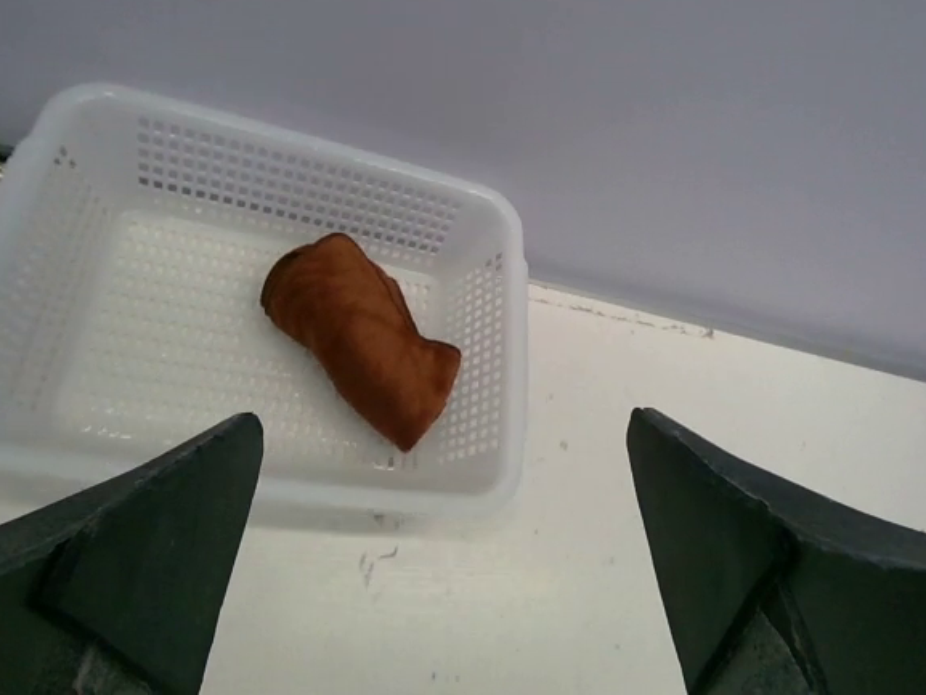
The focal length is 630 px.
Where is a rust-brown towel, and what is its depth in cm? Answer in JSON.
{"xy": [361, 337], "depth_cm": 46.4}
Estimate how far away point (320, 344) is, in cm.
46.6
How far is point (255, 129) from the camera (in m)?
0.463
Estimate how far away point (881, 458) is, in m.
0.724
